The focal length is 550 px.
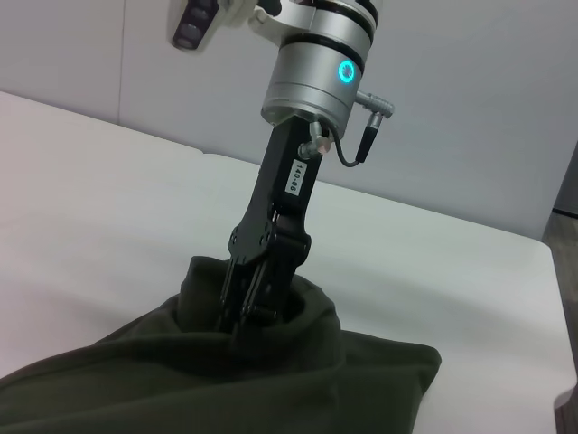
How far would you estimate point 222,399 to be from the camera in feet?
1.211

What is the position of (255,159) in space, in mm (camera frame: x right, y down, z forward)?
(-49, -107, 963)

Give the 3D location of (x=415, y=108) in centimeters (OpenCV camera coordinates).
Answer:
(20.2, -17.2, 84.2)

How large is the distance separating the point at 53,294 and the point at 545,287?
21.81 inches

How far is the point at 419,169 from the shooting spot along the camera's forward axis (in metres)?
0.868

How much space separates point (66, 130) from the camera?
0.954 meters

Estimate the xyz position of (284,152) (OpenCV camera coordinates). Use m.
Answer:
(0.001, -0.051, 0.408)

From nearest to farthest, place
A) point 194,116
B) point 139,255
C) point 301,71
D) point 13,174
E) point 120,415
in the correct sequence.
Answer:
point 120,415, point 301,71, point 139,255, point 13,174, point 194,116

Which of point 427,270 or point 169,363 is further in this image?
point 427,270

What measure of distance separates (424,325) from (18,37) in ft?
3.103

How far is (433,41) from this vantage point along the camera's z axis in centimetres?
80.5

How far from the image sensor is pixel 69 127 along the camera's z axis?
0.980 metres

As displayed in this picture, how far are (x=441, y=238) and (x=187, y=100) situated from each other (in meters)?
0.501

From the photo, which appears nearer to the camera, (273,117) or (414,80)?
(273,117)

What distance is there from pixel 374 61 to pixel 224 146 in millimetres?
300

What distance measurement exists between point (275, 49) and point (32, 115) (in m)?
0.465

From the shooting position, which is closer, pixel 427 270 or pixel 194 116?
pixel 427 270

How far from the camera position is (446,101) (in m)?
0.825

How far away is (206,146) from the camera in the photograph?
3.250 feet

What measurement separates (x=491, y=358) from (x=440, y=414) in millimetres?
111

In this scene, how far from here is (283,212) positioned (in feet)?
1.327

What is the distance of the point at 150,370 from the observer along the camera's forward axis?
1.330ft

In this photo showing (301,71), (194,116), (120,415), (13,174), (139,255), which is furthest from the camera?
(194,116)
